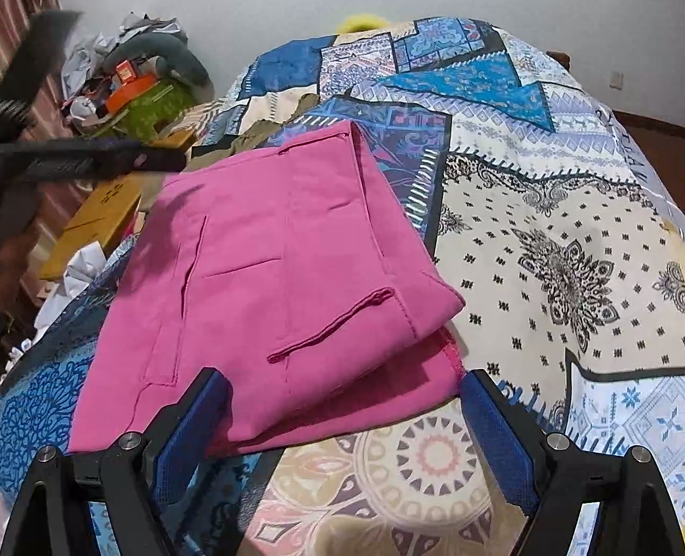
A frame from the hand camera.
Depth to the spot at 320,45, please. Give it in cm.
67.0
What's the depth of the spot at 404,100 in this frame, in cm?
34.0
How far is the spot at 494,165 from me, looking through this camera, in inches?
11.7
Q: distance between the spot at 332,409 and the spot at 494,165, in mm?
296
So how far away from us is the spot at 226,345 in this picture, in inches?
4.7
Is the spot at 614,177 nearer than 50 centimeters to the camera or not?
yes
